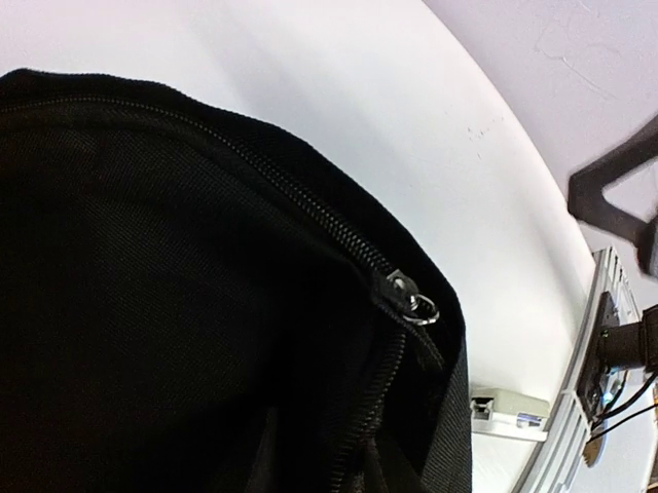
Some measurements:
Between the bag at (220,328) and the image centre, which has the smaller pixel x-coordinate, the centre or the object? the object
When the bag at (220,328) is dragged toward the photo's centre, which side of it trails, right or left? left
